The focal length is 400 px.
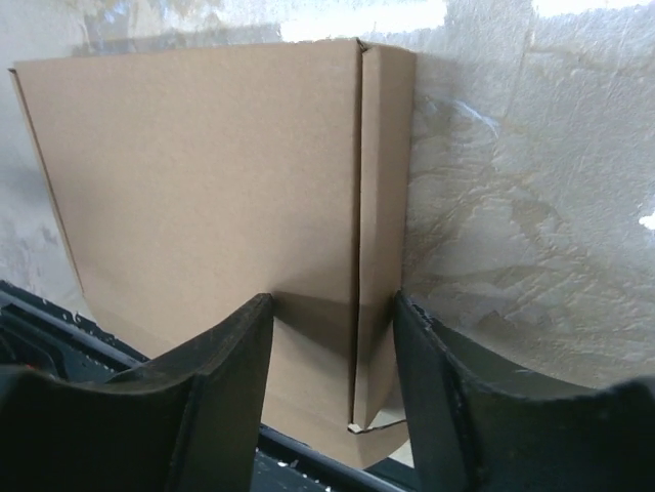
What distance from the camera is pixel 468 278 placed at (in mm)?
143

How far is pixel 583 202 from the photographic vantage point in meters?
0.115

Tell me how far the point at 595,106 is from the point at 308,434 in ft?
0.508

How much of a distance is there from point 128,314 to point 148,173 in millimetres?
97

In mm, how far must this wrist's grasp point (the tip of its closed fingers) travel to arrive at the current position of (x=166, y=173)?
84

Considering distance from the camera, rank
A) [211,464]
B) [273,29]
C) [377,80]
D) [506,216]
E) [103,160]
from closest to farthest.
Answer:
[211,464], [377,80], [506,216], [273,29], [103,160]

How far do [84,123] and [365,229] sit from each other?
0.485 ft

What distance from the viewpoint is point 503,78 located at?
11.5 centimetres

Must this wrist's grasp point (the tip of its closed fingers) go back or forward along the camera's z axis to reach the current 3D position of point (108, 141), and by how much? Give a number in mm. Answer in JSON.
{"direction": "forward", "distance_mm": 27}

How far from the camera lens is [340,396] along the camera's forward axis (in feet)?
0.490

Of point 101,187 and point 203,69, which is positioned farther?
point 101,187

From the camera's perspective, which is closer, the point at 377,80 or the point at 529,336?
the point at 377,80

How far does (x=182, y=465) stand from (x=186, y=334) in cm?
14.0

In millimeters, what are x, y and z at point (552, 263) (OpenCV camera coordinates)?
(68, 4, 126)

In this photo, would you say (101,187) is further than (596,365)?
Yes

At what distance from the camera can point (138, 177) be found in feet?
0.568

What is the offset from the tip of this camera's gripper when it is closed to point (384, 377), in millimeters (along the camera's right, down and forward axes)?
(20, 30, 6)

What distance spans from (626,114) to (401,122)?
5.9 centimetres

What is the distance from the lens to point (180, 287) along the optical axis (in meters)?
0.184

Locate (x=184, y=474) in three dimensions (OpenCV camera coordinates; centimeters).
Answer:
(-2.5, 3.7, 6.6)

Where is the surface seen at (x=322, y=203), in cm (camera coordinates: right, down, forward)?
(-0.4, -1.5, 12.3)

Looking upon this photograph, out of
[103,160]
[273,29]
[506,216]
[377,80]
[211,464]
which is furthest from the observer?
[103,160]

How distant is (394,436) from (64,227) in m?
0.213

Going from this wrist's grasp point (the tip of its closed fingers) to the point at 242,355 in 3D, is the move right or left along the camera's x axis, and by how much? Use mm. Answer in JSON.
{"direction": "left", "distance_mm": 21}

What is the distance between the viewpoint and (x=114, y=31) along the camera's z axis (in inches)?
7.74

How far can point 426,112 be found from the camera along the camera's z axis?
0.131 metres

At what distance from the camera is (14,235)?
35.6cm
